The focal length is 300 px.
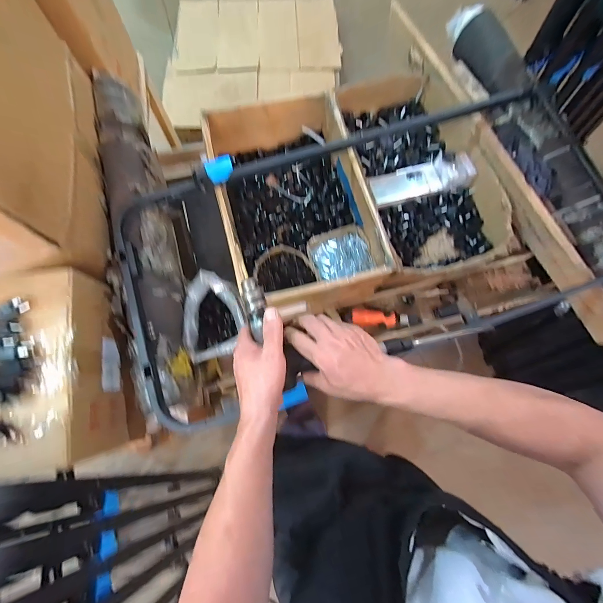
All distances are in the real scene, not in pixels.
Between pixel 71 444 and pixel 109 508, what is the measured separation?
0.165m

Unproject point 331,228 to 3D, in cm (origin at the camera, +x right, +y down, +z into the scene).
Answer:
(8.6, -20.7, 85.4)

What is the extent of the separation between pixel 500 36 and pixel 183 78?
1.630m

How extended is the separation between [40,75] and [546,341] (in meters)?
1.648

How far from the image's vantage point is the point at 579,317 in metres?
0.769

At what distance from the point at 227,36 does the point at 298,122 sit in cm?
158.4

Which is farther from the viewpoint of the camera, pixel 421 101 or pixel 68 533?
pixel 421 101

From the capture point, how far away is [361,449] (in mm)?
719

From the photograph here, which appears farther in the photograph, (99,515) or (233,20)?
(233,20)

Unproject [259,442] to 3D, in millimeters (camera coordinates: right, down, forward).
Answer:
(-51, 173, 370)

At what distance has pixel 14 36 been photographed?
487 mm

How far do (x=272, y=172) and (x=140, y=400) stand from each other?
0.696m

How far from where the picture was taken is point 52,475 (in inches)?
18.39

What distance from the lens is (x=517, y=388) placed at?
0.366 m

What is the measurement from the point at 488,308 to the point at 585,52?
0.814 m

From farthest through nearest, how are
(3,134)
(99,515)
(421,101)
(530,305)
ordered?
(421,101) > (530,305) > (99,515) > (3,134)

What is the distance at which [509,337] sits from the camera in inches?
52.27

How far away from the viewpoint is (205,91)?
1.767m

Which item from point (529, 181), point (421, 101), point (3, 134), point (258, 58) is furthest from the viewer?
point (258, 58)

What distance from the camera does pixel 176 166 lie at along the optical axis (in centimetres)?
98.5

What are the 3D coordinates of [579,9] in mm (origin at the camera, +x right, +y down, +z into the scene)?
(708, -743, 768)

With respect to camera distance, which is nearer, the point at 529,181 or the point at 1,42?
the point at 1,42

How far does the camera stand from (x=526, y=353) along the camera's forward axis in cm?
128.9
